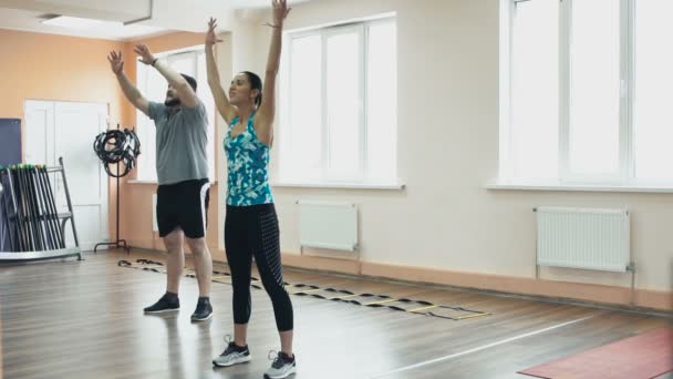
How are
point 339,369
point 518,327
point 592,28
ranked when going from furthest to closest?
1. point 592,28
2. point 518,327
3. point 339,369

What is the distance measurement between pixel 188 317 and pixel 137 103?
4.59ft

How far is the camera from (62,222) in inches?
344

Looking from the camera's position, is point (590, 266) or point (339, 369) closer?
point (339, 369)

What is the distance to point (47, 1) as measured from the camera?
21.2 feet

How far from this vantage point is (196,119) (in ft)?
15.7

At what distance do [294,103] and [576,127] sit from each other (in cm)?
312

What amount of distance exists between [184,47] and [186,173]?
468cm

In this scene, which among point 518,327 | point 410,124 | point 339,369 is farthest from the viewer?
point 410,124

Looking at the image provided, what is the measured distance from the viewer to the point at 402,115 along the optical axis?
685 centimetres

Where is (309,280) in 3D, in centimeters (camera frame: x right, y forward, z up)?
(-24, 689, -80)

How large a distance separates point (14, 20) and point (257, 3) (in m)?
2.78

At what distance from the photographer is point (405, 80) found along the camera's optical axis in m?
6.81

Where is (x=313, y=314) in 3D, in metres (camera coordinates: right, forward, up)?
(-0.15, 5.23, -0.83)

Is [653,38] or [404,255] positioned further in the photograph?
[404,255]

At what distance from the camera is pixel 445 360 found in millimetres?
3951

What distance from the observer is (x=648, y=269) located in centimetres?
533

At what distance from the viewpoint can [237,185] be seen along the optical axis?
346 centimetres

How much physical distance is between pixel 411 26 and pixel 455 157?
1242mm

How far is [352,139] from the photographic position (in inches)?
296

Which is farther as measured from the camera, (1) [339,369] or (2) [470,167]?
(2) [470,167]

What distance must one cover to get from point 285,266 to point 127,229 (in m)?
3.13

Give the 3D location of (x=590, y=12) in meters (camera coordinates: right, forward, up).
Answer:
(1.87, 5.77, 1.30)
